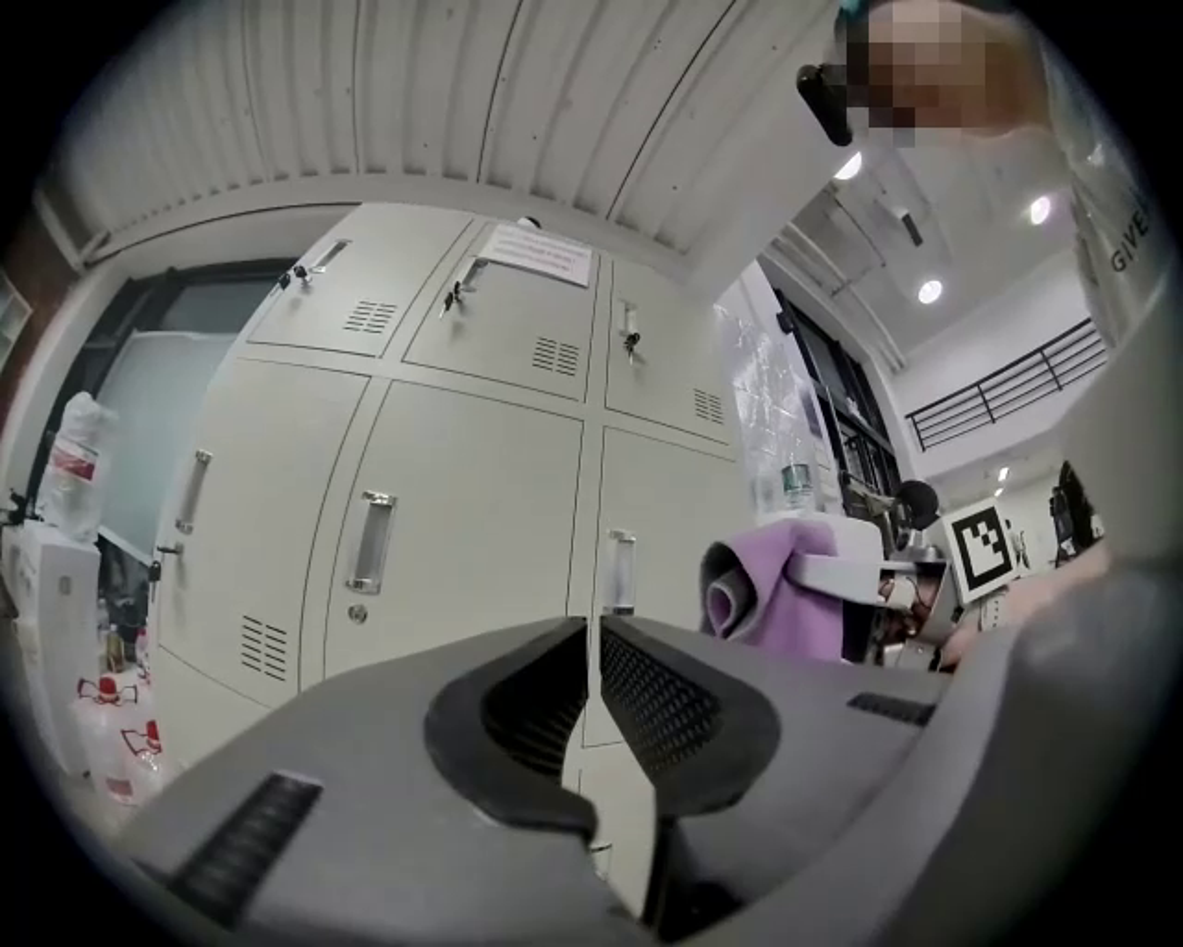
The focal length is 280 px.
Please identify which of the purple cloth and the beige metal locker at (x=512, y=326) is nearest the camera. the purple cloth
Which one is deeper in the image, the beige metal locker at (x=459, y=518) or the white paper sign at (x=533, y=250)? the white paper sign
